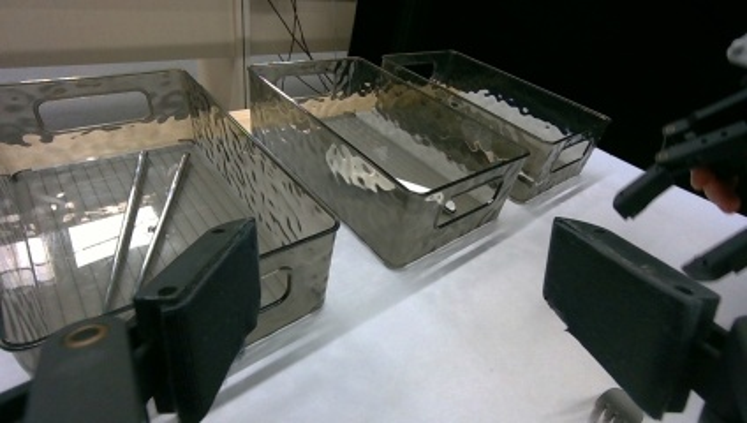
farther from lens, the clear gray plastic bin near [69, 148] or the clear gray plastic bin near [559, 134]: the clear gray plastic bin near [559, 134]
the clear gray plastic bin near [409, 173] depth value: 430 mm
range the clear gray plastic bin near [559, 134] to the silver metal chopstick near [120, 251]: 504 mm
